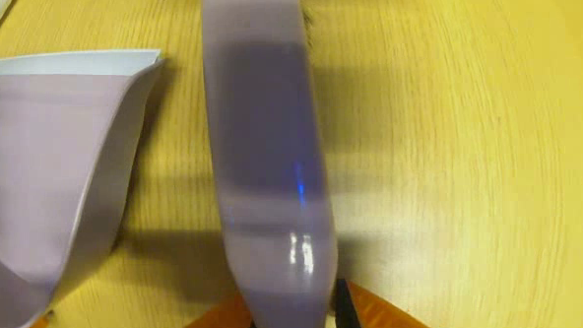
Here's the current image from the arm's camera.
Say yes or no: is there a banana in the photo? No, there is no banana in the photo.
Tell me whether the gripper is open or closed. Closed around an object
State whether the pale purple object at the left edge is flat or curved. Curved
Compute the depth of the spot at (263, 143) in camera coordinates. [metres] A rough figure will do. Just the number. 0.09
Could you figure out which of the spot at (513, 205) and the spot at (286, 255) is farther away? spot at (513, 205)
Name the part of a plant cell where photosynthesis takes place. Photosynthesis takes place in the chloroplasts.
